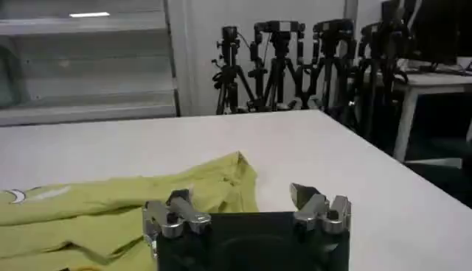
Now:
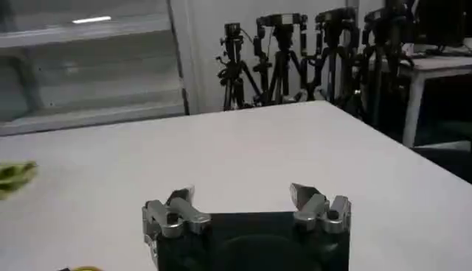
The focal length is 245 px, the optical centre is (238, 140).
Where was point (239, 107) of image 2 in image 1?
[232, 111]
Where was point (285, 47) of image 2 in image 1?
[282, 54]
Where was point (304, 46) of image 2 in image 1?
[301, 55]
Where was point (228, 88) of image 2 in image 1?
[222, 92]
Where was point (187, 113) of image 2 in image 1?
[179, 114]
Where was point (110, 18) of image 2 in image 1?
[108, 14]
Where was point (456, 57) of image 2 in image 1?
[448, 75]
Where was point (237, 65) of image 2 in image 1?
[232, 70]
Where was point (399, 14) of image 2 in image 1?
[395, 29]
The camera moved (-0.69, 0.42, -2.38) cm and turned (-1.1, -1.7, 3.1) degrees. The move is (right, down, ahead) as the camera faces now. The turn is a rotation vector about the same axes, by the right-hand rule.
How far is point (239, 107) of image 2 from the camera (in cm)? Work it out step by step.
Match in image 1: (232, 111)
Lens distortion: small
With the camera's turn undone = (232, 111) rotated by (1.1, 1.7, -3.1) degrees = (238, 106)
Disparity in x = 238 − 239 = -1 px, too small to triangulate
Depth by eye ≈ 118.0 cm
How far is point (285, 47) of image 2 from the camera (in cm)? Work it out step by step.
Match in image 1: (282, 54)
Lens distortion: small
With the camera's turn undone = (282, 54) rotated by (1.1, 1.7, -3.1) degrees = (285, 46)
Disparity in y = 46 − 47 = -1 px, too small to triangulate
Depth by eye ≈ 125.6 cm
